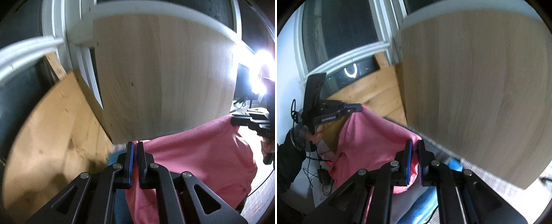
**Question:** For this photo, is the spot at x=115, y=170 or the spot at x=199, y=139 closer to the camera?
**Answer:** The spot at x=115, y=170.

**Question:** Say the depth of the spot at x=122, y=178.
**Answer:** Roughly 65 millimetres from the viewpoint.

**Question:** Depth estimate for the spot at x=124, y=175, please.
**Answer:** 67 millimetres or so.

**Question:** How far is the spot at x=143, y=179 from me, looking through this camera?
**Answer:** 67 millimetres or so.

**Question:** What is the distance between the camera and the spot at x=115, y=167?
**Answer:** 71 millimetres from the camera.

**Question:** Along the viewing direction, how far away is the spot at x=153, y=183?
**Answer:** It's roughly 64 millimetres from the lens.

